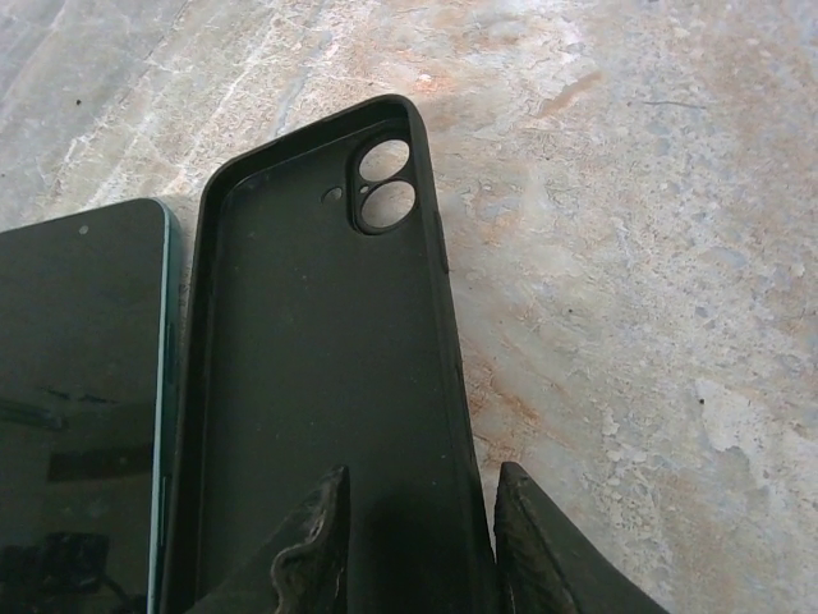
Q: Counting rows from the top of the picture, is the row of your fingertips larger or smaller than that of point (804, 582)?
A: smaller
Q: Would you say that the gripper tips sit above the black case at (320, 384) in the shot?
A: no
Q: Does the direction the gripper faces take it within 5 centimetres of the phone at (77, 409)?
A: no
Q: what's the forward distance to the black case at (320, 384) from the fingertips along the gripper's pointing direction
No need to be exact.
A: 3 centimetres
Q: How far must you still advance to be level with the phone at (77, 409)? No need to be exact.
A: 3 centimetres
